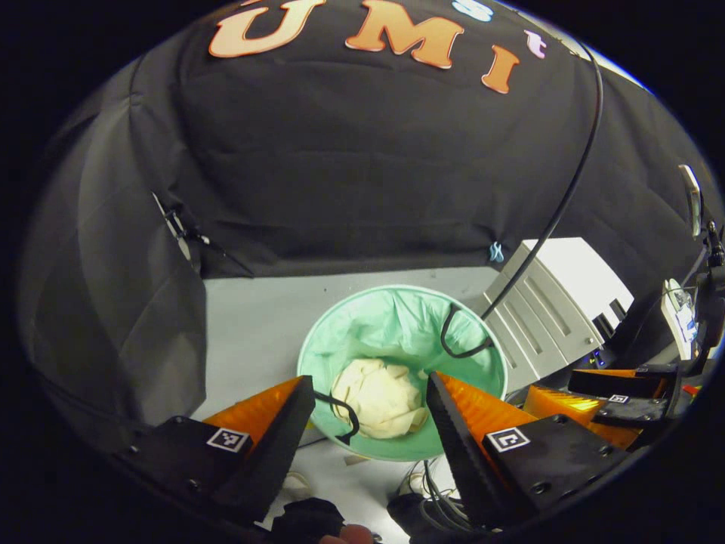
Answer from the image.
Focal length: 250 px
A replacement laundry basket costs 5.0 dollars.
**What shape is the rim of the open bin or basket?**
Round

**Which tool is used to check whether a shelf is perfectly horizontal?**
A spirit level

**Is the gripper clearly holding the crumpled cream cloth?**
No, the cloth is lying in the bin

**need distance the surface at (362, 260) to the grey ribbed case seen at (547, 310)
Roughly is fine.**
796 millimeters

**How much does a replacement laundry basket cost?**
5.0 dollars

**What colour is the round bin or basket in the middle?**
Light green

